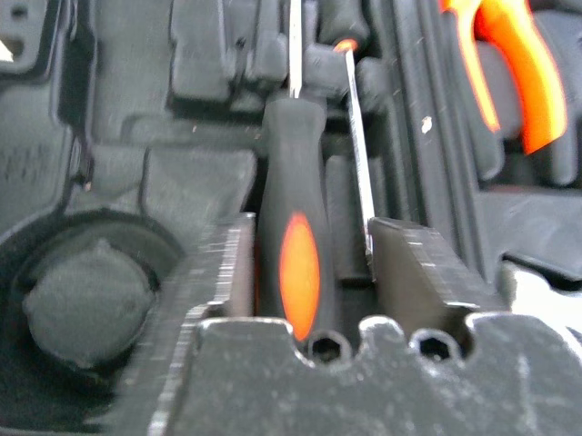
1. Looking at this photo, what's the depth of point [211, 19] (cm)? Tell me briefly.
Along the camera's viewing axis, point [211, 19] is 13.3 centimetres out.
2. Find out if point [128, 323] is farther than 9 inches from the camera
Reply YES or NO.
NO
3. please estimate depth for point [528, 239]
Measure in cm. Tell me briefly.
The range from the camera to point [528, 239] is 13.0 centimetres.
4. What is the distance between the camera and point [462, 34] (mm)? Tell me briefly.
Seen from the camera, point [462, 34] lies at a depth of 148 millimetres.
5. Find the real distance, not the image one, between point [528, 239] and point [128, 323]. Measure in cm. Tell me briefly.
From point [528, 239] to point [128, 323] it is 13.8 centimetres.
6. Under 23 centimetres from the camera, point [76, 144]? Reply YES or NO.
YES
